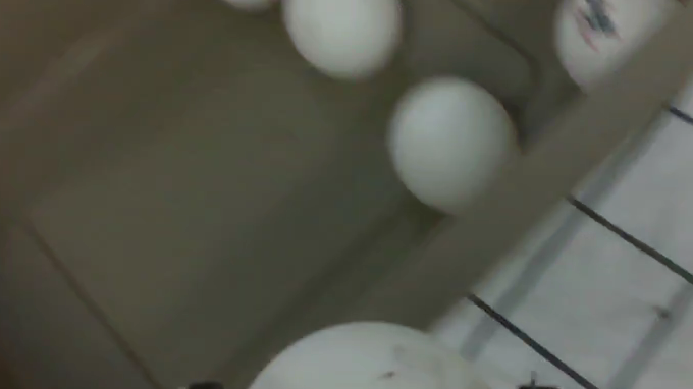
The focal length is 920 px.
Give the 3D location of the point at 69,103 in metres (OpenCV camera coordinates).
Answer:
(-0.093, -0.031, 0.313)

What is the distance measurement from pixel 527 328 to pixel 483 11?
0.111 meters

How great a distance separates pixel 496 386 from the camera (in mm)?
267

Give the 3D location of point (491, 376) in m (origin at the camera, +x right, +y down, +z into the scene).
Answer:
(0.043, 0.054, 0.269)

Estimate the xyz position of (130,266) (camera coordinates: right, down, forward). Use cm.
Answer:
(-6.8, 2.3, 28.9)

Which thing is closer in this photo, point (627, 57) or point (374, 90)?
point (627, 57)

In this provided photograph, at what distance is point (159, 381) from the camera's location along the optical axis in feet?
0.897

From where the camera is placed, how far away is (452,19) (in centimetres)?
31.6

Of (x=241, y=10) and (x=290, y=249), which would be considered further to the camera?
(x=241, y=10)

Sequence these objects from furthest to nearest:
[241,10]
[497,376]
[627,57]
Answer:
[241,10]
[497,376]
[627,57]

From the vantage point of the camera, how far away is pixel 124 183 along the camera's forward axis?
0.986 ft

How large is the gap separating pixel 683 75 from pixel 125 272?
17.4 cm

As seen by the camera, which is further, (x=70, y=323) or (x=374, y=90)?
(x=374, y=90)

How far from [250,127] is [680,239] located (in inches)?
5.55

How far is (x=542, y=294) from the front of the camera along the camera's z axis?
0.278m

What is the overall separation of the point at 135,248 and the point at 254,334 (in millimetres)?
49

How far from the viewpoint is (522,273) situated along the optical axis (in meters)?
0.281

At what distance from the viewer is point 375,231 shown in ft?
0.946

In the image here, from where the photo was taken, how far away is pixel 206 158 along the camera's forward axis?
30.2cm

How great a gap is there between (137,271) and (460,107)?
112 mm

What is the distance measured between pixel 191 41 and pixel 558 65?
125mm

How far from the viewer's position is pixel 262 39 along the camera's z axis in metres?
0.318

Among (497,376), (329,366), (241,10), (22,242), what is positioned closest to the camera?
(329,366)
